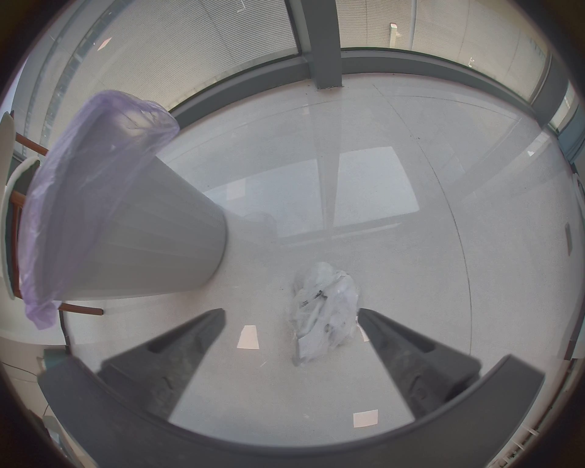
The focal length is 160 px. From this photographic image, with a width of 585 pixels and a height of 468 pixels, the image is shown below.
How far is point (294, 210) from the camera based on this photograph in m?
0.237

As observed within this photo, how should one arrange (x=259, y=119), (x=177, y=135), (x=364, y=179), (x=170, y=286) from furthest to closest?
(x=177, y=135) → (x=259, y=119) → (x=364, y=179) → (x=170, y=286)

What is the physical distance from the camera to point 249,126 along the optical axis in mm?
310

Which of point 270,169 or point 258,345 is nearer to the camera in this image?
point 258,345

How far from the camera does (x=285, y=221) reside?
0.236 metres

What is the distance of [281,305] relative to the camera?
0.687 ft

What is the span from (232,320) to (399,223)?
0.942 feet

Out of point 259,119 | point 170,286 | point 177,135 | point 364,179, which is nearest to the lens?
point 170,286

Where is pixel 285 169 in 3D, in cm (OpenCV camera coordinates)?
(-0.9, -11.1, 25.8)

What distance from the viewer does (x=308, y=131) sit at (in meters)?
0.268

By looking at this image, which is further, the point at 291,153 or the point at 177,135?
the point at 177,135

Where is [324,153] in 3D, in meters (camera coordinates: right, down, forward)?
(0.058, -0.139, 0.249)

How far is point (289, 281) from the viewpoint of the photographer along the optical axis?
21.5 cm

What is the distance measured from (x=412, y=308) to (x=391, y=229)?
0.372ft

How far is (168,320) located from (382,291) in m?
0.385

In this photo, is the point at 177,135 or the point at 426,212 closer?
the point at 426,212

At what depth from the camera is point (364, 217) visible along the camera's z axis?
0.211m

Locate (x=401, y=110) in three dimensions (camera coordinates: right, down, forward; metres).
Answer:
(0.236, -0.266, 0.238)

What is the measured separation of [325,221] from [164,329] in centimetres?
38.0

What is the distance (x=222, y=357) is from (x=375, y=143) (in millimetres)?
446

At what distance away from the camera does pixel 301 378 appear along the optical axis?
0.583 feet

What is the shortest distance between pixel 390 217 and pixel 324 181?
11.3cm

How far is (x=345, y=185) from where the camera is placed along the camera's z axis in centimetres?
22.8
